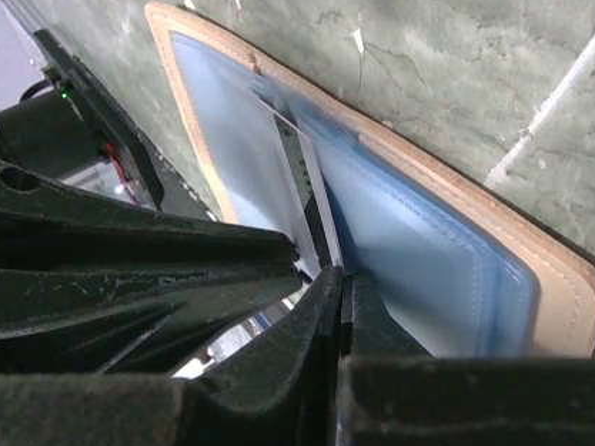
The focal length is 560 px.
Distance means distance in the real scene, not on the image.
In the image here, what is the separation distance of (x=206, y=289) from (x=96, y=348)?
0.116 feet

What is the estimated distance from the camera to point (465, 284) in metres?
0.106

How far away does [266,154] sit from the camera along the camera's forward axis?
16.4 cm

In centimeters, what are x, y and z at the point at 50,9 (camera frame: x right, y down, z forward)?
(-17.2, -15.1, 41.2)

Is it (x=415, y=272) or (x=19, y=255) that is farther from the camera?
(x=19, y=255)

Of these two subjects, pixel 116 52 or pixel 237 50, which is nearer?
pixel 237 50

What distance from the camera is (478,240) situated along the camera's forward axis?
97 millimetres

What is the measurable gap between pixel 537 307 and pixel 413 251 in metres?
0.032

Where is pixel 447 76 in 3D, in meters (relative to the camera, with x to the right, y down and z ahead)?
(0.024, -0.024, 0.088)

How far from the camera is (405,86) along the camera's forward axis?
9.9 centimetres

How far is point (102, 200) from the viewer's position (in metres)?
0.164

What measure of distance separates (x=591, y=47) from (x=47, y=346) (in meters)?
0.154

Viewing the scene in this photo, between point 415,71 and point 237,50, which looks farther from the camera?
point 237,50

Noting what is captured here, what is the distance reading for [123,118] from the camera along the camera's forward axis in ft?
1.264

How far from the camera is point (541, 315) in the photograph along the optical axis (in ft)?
0.299

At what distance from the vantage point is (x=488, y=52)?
7.7 cm

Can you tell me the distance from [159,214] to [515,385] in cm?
14.9

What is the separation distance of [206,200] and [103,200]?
0.140 m

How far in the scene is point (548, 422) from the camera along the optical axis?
0.099 feet

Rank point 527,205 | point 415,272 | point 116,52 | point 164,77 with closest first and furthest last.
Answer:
point 527,205, point 415,272, point 164,77, point 116,52

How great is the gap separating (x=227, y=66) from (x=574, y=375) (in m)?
0.140

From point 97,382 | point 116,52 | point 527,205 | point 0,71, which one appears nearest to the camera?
point 97,382

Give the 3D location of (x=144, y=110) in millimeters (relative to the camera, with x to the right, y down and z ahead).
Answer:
(-83, -62, 317)
